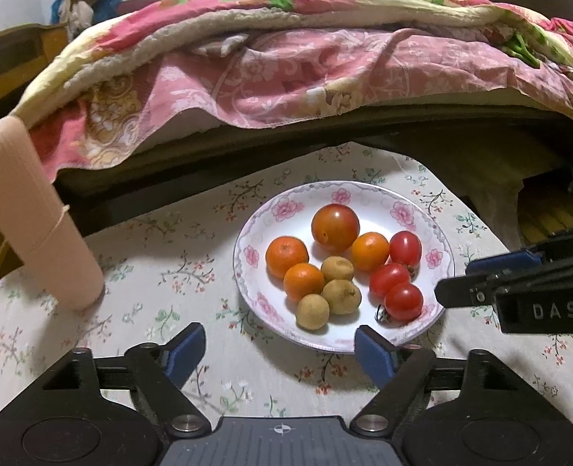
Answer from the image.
> Does this frame include the flowered tablecloth? (Y/N)
Y
> Does this frame include the large tomato? (Y/N)
Y
> From this vantage point, how far off is pixel [22, 275], in metres? A rough figure will do.
Judging by eye, pixel [22, 275] is 0.28 m from the camera.
